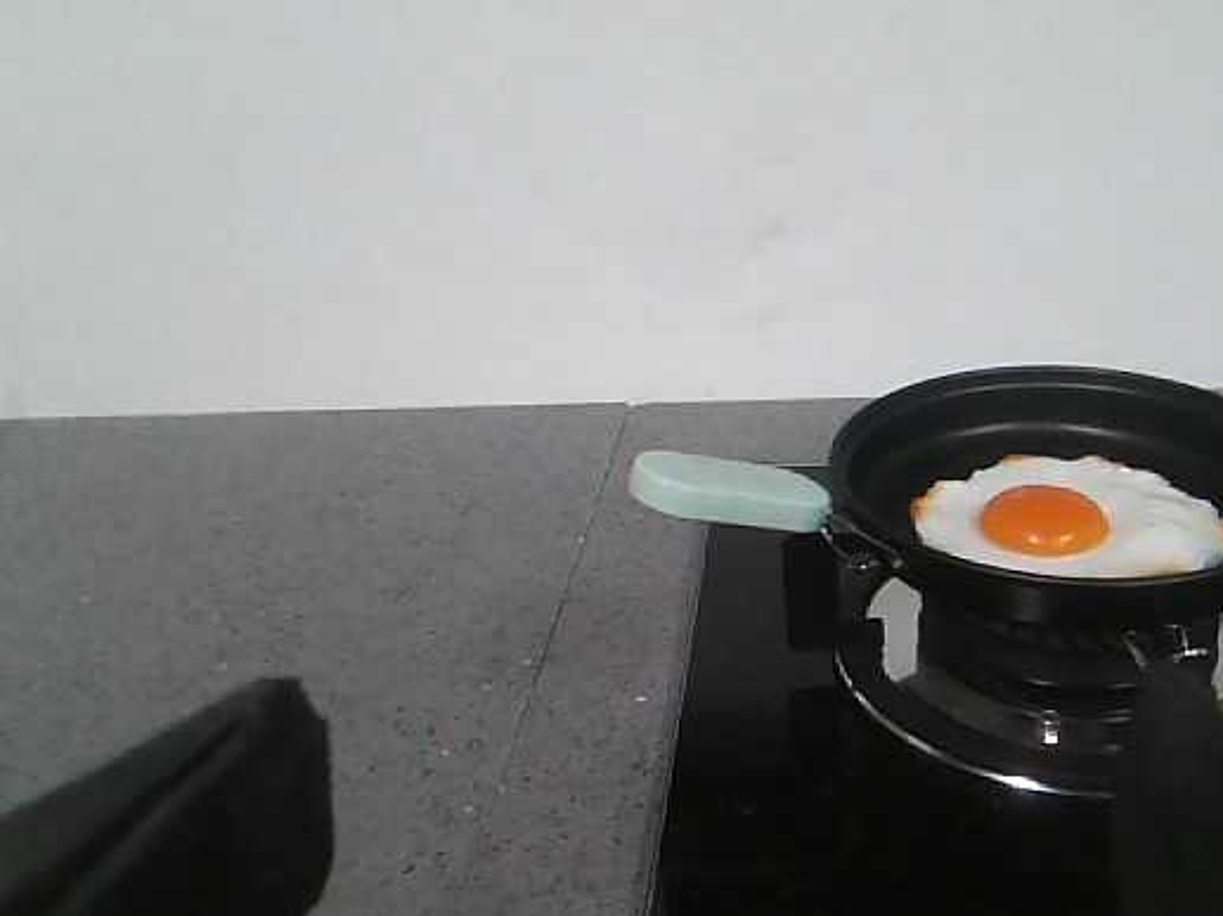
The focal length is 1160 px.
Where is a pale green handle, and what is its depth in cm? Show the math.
Position in the image: (696, 486)
Edge pixels: (633, 477), (829, 506)
Size in pixels = sqrt((829 - 633)^2 + (506 - 477)^2) = 198 px
Real size: about 6.3 cm
Distance from the camera = focal length * real size / size in pixels = 1160 * 6.3 / 198 = 36.9 cm
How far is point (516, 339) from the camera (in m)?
0.69
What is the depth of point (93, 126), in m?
0.63
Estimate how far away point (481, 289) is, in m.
0.67
